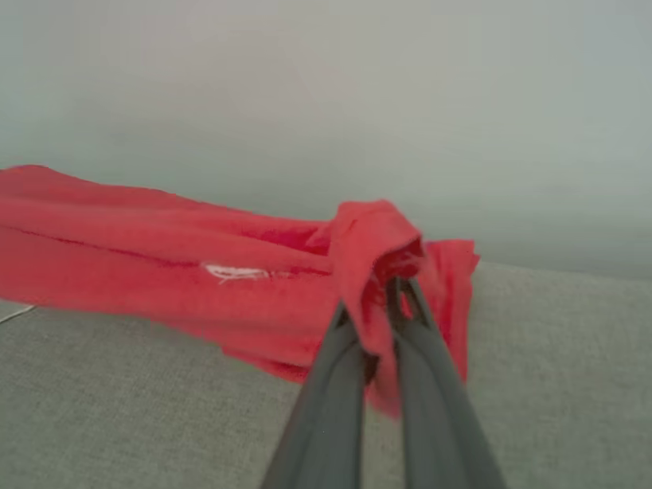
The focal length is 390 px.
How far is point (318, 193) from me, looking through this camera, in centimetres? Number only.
39.6
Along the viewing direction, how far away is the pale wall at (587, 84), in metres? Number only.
0.247
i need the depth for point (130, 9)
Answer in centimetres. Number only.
30.2
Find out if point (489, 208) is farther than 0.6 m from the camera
no
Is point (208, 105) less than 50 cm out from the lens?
yes
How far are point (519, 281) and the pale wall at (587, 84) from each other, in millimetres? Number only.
151
